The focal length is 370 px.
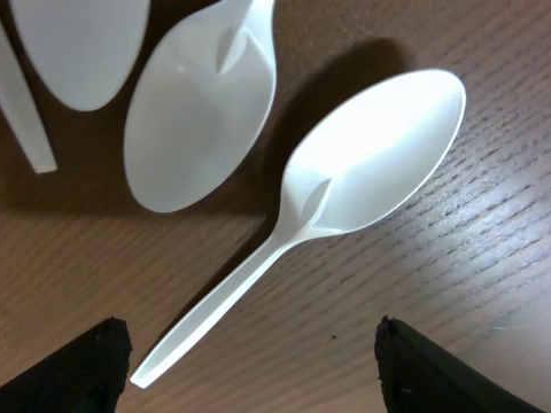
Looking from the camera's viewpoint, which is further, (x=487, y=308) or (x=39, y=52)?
(x=487, y=308)

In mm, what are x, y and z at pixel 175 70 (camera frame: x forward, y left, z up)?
(107, 30, 40)

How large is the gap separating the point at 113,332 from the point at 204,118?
0.214 feet

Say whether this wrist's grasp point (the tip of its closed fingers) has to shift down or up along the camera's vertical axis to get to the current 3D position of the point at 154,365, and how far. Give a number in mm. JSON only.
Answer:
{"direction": "down", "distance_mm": 35}

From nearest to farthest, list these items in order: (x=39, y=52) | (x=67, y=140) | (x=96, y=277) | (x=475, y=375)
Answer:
(x=475, y=375) → (x=39, y=52) → (x=67, y=140) → (x=96, y=277)

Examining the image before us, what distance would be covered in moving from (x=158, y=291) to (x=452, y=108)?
11.8cm

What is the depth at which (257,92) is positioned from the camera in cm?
10.8

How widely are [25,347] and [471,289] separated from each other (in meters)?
0.18

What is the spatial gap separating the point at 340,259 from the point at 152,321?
0.08 metres

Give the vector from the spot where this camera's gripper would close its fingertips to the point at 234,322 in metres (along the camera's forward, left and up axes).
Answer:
(0.055, 0.009, -0.013)

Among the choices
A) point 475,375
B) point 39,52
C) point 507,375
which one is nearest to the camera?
point 475,375

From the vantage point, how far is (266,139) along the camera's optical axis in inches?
4.79

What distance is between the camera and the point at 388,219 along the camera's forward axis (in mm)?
135

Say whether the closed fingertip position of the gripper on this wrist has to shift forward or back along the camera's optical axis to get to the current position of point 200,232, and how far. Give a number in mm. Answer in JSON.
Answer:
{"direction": "forward", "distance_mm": 39}

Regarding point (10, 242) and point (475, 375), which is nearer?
point (475, 375)

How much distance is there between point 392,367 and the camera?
0.09 meters

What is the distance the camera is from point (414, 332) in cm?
8.5

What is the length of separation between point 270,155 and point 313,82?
0.087ft

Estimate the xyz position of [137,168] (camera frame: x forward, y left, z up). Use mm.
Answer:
(113, 43, 12)

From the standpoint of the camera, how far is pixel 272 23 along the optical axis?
109 millimetres

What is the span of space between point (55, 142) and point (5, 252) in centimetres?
5.2

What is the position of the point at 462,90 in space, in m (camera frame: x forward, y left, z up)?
(0.104, -0.050, 0.032)

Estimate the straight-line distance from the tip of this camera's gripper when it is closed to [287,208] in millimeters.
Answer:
47

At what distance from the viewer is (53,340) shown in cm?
15.1

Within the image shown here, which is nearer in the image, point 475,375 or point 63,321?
point 475,375

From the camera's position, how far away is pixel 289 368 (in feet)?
0.53

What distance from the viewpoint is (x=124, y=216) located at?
0.13m
